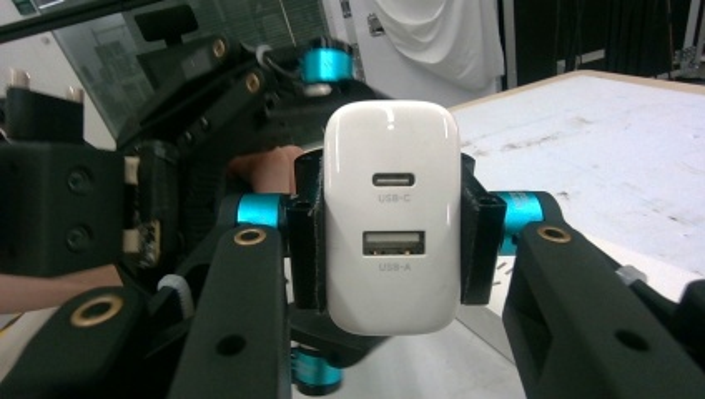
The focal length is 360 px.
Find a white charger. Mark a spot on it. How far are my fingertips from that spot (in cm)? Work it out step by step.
Where the fingertips would meet: at (380, 226), depth: about 11.2 cm
White charger: at (389, 142), depth: about 9.2 cm
Forward = object depth - fingertip depth = 9.2 - 11.2 = -2.0 cm
Right of the fingertips: about 0.1 cm
Down from the fingertips: about -2.3 cm
Straight-line distance = sqrt(forward^2 + right^2 + down^2) = sqrt((-2.0)^2 + 0.1^2 + (-2.3)^2) = 3.0 cm
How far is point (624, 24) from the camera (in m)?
1.112
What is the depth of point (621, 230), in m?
0.257
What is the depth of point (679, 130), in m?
0.354
